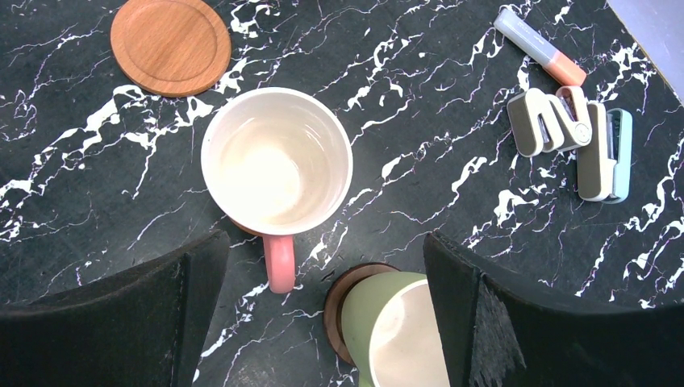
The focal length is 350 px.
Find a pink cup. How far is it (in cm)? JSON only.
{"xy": [277, 148], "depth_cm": 28.0}
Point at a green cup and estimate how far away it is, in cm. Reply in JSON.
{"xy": [390, 334], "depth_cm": 30.5}
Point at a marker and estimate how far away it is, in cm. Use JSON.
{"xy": [556, 64], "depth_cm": 37.1}
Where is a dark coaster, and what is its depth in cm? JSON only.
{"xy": [364, 270], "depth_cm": 30.1}
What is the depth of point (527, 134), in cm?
34.9
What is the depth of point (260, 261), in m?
0.287
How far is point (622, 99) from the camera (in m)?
0.412
